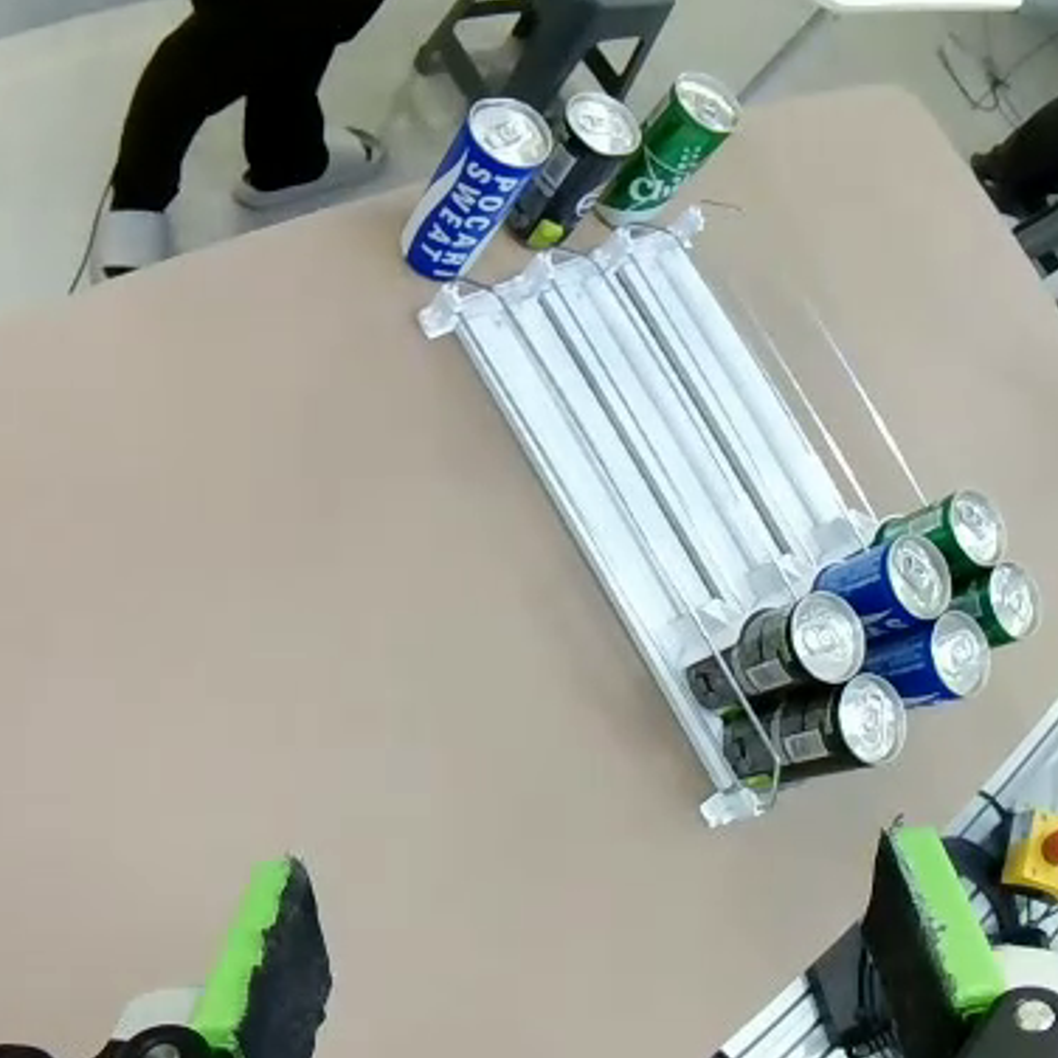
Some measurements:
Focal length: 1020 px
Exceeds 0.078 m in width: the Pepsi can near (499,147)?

no

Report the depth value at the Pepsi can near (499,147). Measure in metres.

I'd say 0.548 m.

